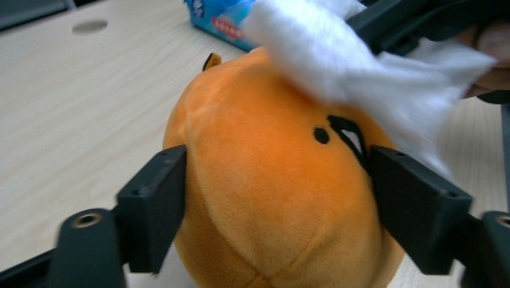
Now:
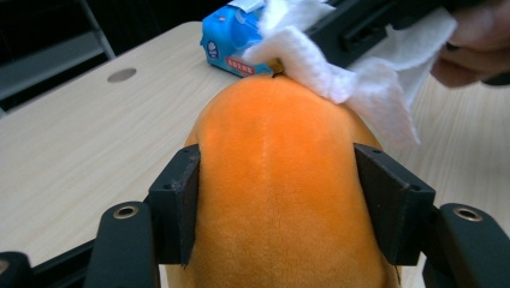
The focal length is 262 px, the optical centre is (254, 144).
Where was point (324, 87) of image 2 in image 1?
moved
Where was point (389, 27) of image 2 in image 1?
moved
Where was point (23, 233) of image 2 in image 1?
out of view
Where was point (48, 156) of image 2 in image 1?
out of view
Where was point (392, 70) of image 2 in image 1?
moved
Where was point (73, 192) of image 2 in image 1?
[28, 149]
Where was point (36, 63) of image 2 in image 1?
out of view
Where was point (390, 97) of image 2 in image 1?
moved
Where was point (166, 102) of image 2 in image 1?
[142, 60]
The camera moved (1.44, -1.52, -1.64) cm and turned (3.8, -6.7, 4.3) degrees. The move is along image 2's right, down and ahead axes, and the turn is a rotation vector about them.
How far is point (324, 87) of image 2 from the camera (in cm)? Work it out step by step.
Same point in image 1: it moved, so can't triangulate
Depth by eye: about 9.7 cm
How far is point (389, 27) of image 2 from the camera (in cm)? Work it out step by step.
Same point in image 1: it moved, so can't triangulate
Depth by eye: about 11.4 cm
